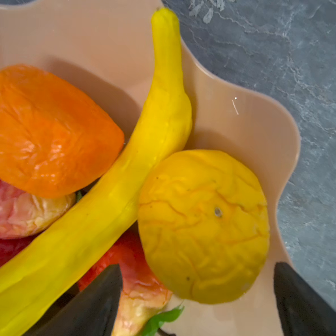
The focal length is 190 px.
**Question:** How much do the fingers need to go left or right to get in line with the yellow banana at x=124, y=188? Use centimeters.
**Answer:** 3.6 centimeters to the left or so.

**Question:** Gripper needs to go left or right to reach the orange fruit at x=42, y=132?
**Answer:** left

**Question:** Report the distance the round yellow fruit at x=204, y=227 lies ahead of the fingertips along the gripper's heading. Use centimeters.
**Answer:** The round yellow fruit at x=204, y=227 is 0.5 centimeters ahead.

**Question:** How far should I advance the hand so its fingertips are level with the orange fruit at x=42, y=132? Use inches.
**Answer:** It's 0.6 inches.

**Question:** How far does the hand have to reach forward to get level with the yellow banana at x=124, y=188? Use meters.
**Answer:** Close to 0.027 meters.

